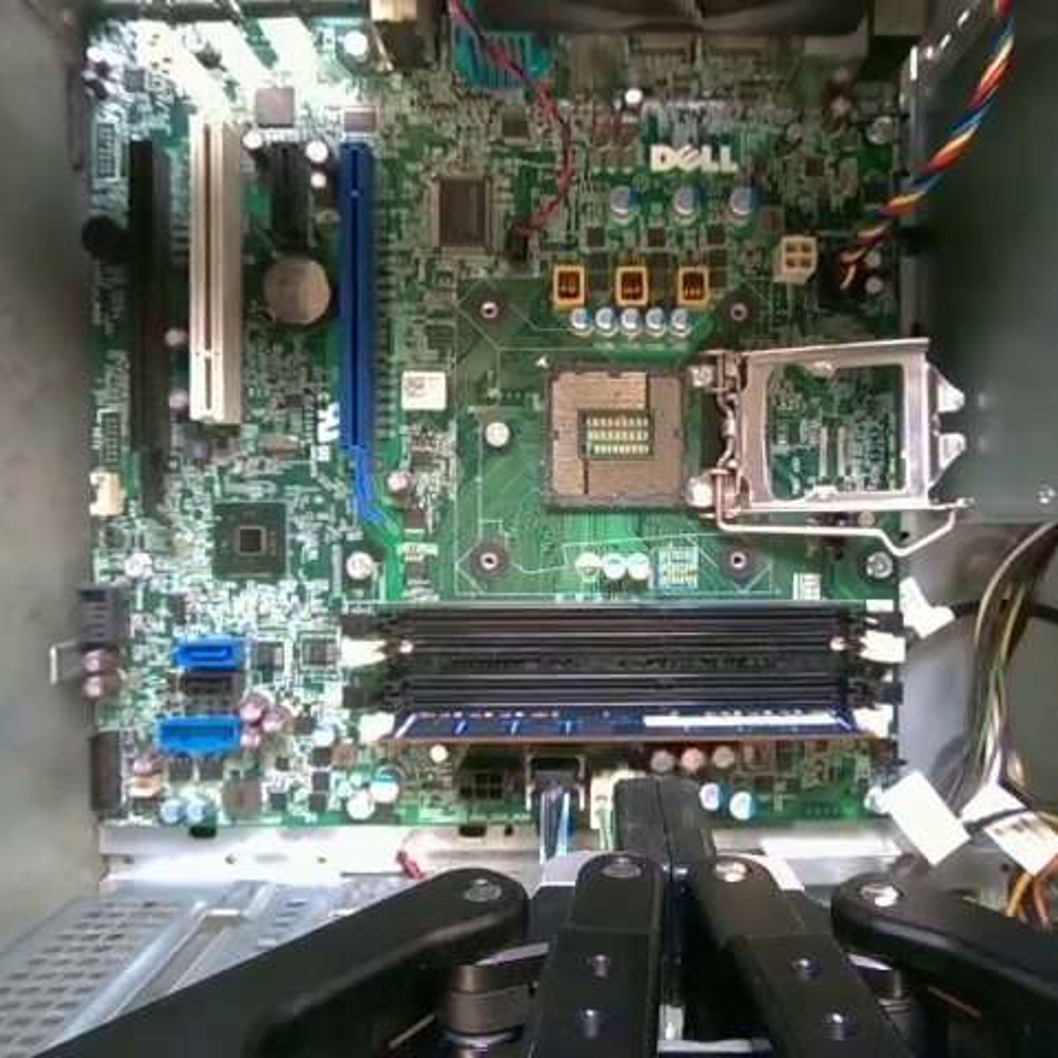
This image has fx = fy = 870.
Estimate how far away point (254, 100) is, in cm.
26.0
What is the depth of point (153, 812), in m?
0.264
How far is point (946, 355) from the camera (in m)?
0.251
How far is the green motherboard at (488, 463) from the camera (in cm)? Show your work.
True span ≈ 22.8 cm
Edge pixels: (486, 823), (492, 60)
Apparent span = √((492 - 486)² + (823 - 60)²) = 763 px
Distance from the camera = focal length × true span / apparent span = 870 × 22.8 / 763 = 26.0 cm
